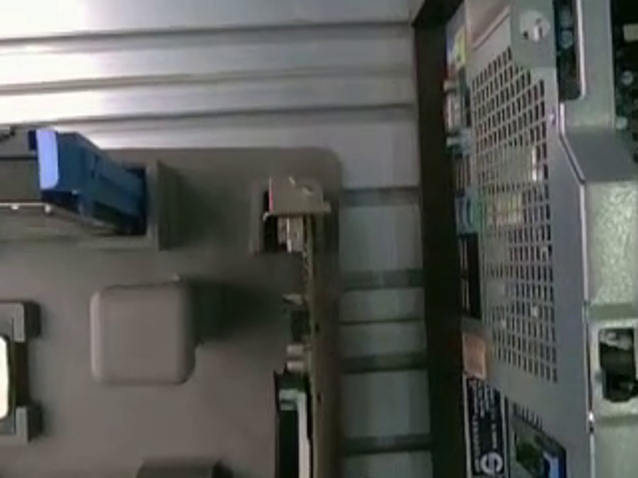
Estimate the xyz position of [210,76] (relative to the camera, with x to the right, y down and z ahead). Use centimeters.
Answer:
(-5.2, -7.7, 37.8)

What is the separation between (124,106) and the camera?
376 millimetres

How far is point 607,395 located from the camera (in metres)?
0.21

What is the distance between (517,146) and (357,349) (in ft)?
0.48

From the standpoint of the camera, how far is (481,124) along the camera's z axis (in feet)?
1.03

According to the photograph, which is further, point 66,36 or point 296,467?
point 66,36

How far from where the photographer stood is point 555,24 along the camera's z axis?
0.23 metres

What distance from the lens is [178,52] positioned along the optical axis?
1.238 feet

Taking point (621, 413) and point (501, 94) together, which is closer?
point (621, 413)

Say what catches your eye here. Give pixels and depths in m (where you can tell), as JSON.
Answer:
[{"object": "gpu", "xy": [294, 465], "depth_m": 0.291}, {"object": "tray", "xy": [104, 224]}]

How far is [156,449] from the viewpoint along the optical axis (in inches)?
14.39

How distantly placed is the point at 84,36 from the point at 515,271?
232mm

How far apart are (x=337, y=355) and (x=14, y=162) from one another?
7.80 inches

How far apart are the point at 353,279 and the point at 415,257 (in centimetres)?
3.1

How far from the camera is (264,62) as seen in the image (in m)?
0.38

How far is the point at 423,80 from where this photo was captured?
36.2 cm

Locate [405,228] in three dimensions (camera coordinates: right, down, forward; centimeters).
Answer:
(4.1, -0.5, 37.8)

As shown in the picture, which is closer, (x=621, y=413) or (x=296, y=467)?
(x=621, y=413)
